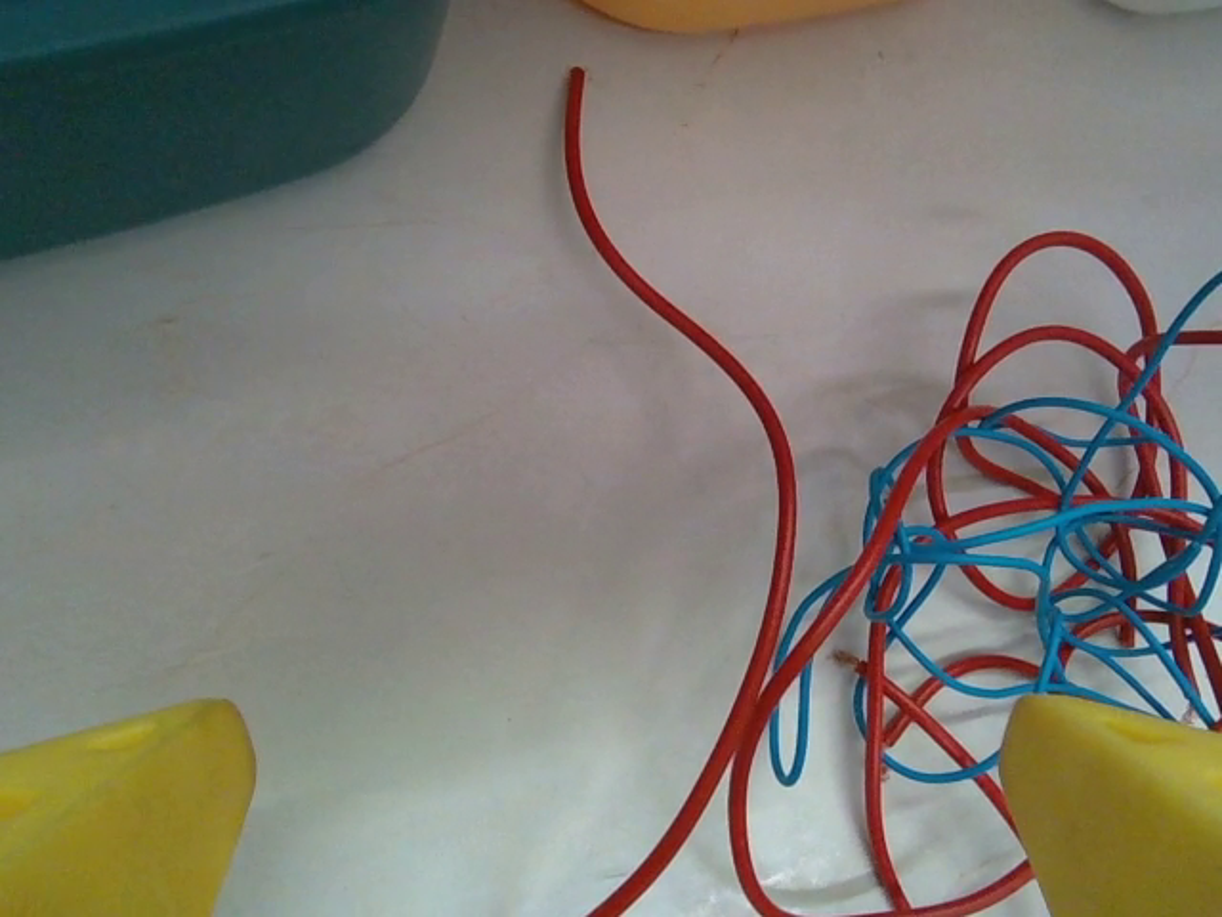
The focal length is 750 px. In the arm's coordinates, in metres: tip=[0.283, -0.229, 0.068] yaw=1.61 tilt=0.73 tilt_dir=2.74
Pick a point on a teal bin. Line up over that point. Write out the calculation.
Teal bin: pixel (149, 109)
Going straight down, the gripper lands at: (526, 694)
Offset right in the picture ≈ -0.060 m
Offset up in the picture ≈ 0.075 m
Picture right, in the arm's axes = (cos(yaw), sin(yaw)) = (cos(1.61), sin(1.61)) = (-0.039, 0.999)
Picture up, in the arm's axes = (-sin(yaw), cos(yaw)) = (-0.999, -0.039)
Move = offset right × picture right + offset up × picture up = -0.060 × (-0.039, 0.999) + 0.075 × (-0.999, -0.039) = (-0.073, -0.063) m
New position = tip + move = (0.283, -0.229) + (-0.073, -0.063) = (0.210, -0.292) m
Distance to move = √((-0.073)² + (-0.063)²) = 0.096 m
Lined up before the move (within 0.02 m)? 0.096 ≥ 0.02, so no
